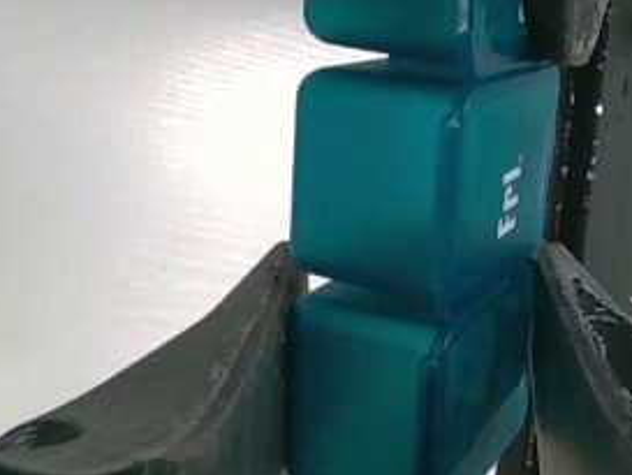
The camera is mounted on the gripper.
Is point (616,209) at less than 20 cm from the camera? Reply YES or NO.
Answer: NO
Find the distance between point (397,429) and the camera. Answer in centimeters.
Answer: Looks like 11.3 cm.
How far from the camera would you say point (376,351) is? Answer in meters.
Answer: Somewhere near 0.112 m.
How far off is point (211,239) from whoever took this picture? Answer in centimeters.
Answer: Around 35.9 cm.
